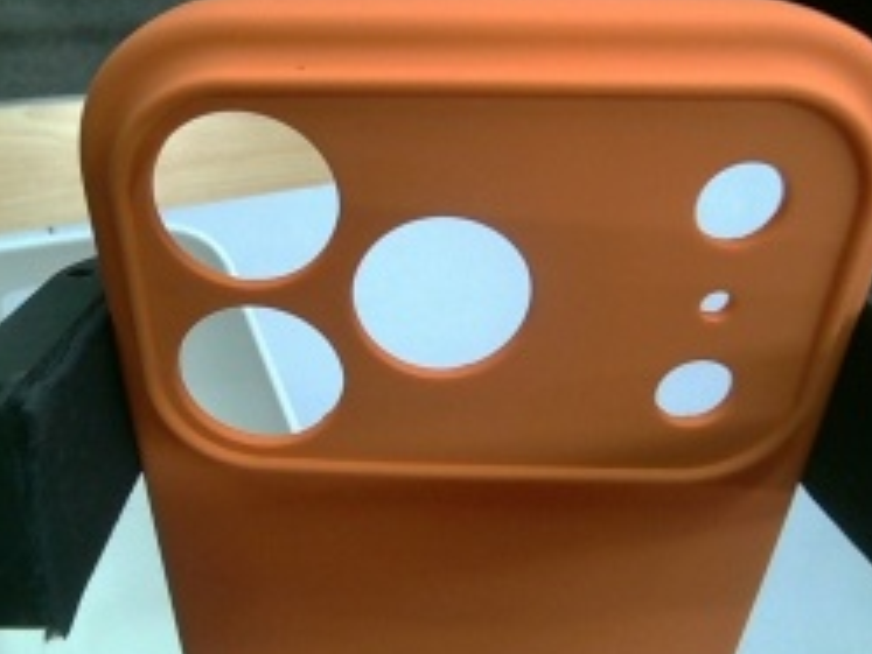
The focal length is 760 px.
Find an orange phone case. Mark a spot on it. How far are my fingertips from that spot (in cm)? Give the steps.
Where the fingertips would meet: pixel (442, 293), depth ≈ 11.2 cm
Orange phone case: pixel (502, 540), depth ≈ 8.9 cm
Forward = object depth - fingertip depth = 8.9 - 11.2 = -2.3 cm
Right of the fingertips ≈ 0.5 cm
Down from the fingertips ≈ 2.9 cm
Total distance = √(forward² + right² + down²) = √((-2.3)² + 0.5² + 2.9²) = 3.7 cm
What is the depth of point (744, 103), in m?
0.066
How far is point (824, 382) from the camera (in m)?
0.080
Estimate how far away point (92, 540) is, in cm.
7.8
